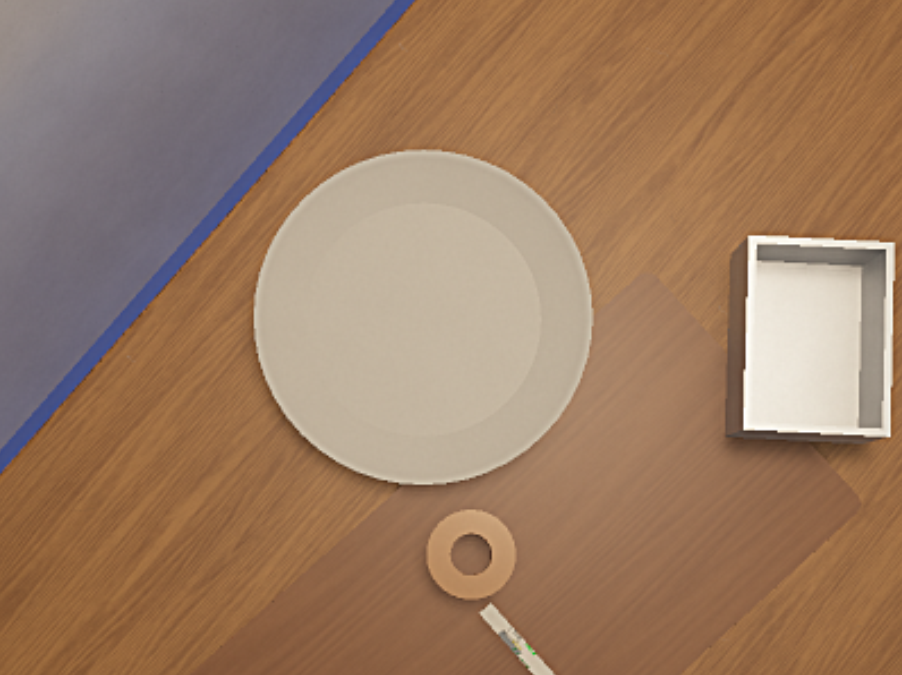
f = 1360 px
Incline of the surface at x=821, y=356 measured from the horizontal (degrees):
0
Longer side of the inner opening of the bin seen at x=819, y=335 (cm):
13.5
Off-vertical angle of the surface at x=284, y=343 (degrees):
69
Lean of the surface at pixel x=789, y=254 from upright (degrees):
3
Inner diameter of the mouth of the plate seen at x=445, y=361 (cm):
25.9
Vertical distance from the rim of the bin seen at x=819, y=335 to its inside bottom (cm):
5.8
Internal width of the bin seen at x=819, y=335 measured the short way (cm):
9.7
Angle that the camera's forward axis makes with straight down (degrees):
9
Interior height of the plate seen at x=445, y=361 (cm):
1.5
